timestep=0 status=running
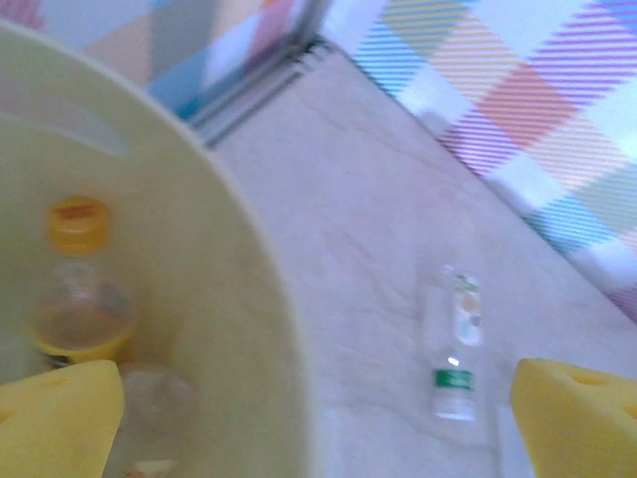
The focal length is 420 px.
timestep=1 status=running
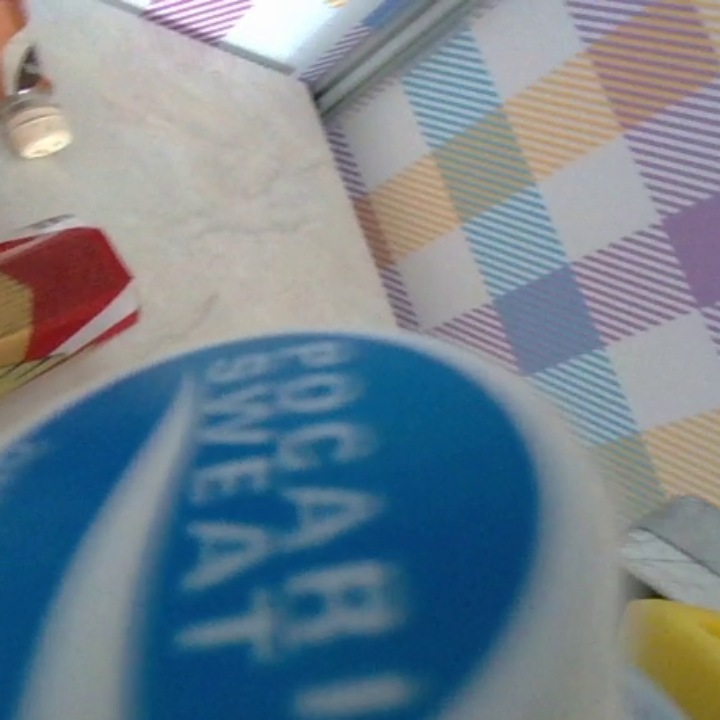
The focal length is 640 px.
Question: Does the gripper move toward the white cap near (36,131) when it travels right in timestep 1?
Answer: no

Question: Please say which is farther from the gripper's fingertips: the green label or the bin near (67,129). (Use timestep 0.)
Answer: green label

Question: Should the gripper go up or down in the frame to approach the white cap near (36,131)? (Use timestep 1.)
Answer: up

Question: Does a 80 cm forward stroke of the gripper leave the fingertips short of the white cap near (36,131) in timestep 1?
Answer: no

